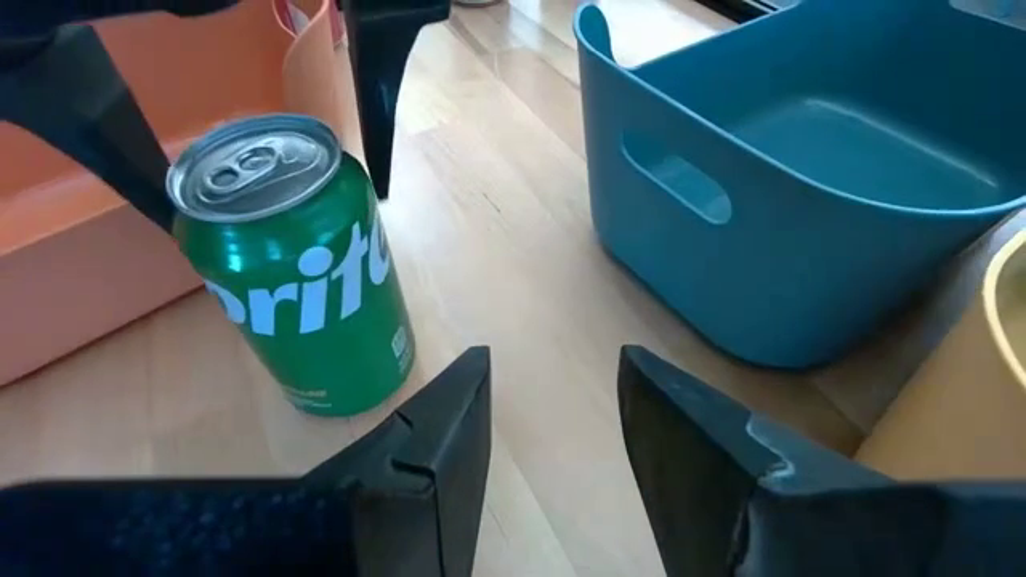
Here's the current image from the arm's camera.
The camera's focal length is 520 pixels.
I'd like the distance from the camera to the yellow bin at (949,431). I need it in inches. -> 6 inches.
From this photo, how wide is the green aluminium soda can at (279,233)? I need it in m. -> 0.06 metres.
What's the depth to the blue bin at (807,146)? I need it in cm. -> 36 centimetres.
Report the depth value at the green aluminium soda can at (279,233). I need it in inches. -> 6 inches.
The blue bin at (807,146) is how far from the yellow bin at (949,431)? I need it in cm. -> 27 centimetres.
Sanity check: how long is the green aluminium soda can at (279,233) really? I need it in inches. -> 5 inches.
